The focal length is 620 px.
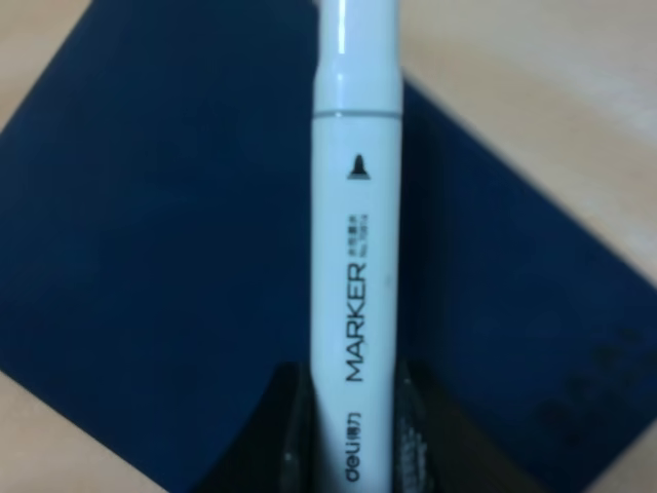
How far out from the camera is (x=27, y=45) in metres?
0.190

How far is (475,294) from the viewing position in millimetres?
190

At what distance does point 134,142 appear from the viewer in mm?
184

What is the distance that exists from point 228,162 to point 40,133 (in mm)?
55

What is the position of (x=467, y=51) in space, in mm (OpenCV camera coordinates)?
(42, -60, 194)

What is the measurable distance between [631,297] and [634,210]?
0.031m

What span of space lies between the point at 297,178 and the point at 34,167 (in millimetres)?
77

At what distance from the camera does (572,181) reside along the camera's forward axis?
202 millimetres

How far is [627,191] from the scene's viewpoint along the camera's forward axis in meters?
0.203

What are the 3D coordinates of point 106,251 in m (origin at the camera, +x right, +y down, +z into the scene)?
(-0.068, 0.001, 0.190)

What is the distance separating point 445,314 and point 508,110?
67mm

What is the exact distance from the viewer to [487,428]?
0.652ft

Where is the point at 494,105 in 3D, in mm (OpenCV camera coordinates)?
(51, -44, 197)

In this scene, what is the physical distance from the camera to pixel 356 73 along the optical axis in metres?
0.105

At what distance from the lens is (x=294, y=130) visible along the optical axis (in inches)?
7.15

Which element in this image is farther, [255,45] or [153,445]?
[153,445]

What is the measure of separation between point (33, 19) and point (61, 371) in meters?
0.108

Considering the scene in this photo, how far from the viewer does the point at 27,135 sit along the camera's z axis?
0.184m

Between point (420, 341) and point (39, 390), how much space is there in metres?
0.121
